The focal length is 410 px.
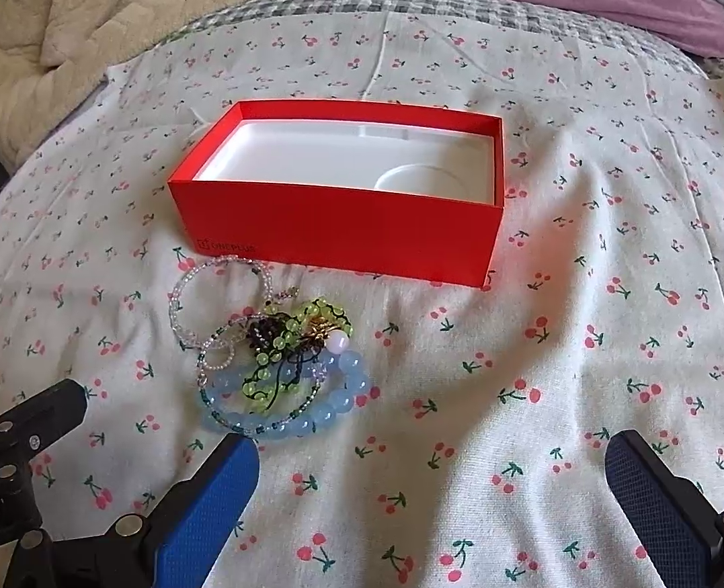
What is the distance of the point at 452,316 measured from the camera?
20.6 centimetres

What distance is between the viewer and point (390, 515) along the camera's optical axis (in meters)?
0.153

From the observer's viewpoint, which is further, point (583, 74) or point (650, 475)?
point (583, 74)

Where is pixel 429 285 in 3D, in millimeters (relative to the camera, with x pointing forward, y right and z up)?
(218, 36, 4)

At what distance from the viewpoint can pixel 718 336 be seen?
17.7 cm

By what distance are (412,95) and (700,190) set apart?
10.19 inches

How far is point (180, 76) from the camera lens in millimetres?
417

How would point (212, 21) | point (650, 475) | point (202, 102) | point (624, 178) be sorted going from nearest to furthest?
1. point (650, 475)
2. point (624, 178)
3. point (202, 102)
4. point (212, 21)

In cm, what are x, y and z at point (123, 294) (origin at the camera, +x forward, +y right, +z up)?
(22.7, -15.0, 0.2)

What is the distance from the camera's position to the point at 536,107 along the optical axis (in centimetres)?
30.0

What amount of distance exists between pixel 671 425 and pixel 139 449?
0.261m

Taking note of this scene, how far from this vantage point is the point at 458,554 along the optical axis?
0.125m

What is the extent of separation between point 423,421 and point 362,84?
31.1 cm

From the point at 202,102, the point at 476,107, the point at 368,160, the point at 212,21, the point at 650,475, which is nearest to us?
the point at 650,475

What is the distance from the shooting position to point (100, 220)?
27.9cm

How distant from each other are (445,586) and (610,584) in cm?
7.3

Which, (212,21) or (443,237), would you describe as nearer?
(443,237)

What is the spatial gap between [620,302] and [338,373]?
16.0 cm

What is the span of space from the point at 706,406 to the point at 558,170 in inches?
7.30

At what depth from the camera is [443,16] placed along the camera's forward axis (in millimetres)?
371

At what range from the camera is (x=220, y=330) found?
0.705ft

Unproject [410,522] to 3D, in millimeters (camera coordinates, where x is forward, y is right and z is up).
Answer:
(148, 17, -92)

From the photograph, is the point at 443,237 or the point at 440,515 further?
the point at 443,237
